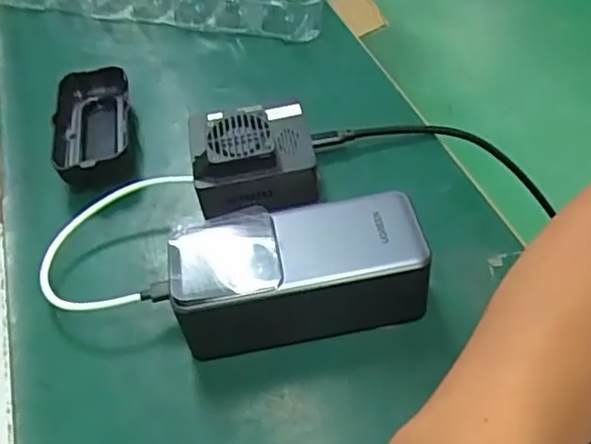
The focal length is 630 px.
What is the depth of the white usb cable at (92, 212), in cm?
37.4
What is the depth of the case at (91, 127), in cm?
45.5
